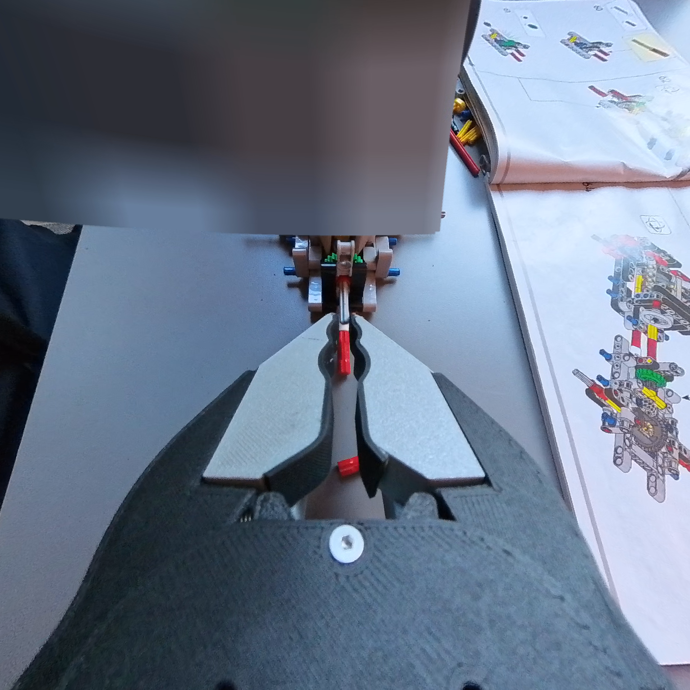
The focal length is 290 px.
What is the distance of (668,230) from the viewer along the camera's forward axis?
19.2 centimetres

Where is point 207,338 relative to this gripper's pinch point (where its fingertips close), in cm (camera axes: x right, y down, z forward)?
(-8.2, 1.0, 2.0)

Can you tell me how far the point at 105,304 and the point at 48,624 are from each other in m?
0.16

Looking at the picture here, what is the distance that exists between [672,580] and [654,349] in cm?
11.1

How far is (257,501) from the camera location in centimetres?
6.1

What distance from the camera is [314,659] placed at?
0.04 meters

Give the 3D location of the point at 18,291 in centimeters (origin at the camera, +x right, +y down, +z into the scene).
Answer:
(-21.9, -3.6, 19.4)

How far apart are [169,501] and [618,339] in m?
0.22

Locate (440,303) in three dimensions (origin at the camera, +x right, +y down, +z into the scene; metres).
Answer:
(0.059, -0.026, 0.180)

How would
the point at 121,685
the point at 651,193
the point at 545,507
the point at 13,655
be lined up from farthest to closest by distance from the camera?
the point at 651,193
the point at 13,655
the point at 545,507
the point at 121,685

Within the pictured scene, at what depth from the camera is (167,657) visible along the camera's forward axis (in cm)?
3.8

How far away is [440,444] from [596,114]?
12.21 inches

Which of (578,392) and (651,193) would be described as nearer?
(578,392)

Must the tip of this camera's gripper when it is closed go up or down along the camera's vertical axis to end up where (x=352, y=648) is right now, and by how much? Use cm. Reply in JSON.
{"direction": "down", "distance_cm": 5.5}

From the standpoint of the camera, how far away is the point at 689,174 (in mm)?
200

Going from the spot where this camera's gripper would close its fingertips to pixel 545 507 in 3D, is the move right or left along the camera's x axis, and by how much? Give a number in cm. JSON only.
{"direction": "right", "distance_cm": 4.1}

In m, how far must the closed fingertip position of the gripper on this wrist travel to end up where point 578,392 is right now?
0.13

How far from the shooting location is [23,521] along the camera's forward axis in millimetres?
138

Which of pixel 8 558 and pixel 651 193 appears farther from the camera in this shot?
pixel 651 193

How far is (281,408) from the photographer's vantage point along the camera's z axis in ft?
0.27

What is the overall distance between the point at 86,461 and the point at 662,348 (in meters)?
0.32

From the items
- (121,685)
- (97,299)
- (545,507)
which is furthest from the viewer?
(97,299)

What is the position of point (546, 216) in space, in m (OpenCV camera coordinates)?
(0.137, -0.087, 0.198)

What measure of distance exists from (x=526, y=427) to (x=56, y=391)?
0.844 ft

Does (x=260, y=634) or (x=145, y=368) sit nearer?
(x=260, y=634)

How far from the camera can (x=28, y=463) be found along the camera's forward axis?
14.8 centimetres

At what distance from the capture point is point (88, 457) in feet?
0.49
